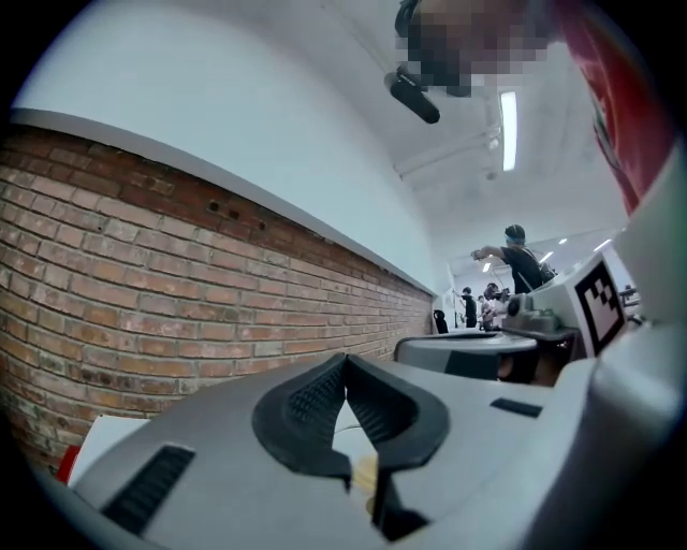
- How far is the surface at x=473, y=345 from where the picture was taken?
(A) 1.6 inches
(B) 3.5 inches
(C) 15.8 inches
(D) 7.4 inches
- B
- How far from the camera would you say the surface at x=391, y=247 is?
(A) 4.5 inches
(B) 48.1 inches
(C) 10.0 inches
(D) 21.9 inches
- B
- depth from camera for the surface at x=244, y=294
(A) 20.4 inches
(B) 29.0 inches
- A
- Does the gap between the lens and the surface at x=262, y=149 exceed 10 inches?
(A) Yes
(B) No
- A
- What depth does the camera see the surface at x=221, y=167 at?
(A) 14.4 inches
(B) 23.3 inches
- A
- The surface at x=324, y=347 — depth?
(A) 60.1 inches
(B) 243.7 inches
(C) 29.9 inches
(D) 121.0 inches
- C
